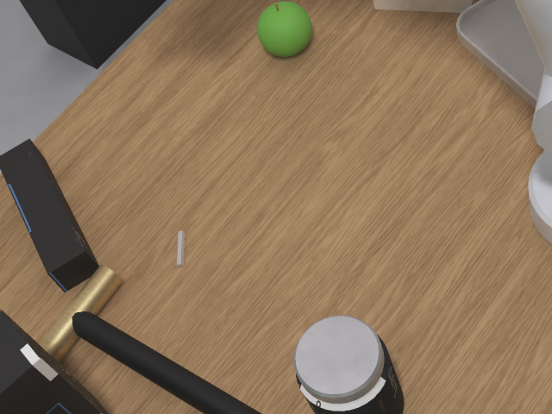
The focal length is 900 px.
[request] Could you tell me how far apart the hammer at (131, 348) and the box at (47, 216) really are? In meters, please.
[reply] 0.180
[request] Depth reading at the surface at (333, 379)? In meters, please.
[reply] 0.653
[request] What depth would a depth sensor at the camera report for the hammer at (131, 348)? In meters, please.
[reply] 0.803
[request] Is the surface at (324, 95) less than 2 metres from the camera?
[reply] yes
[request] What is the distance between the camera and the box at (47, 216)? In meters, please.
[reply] 0.899
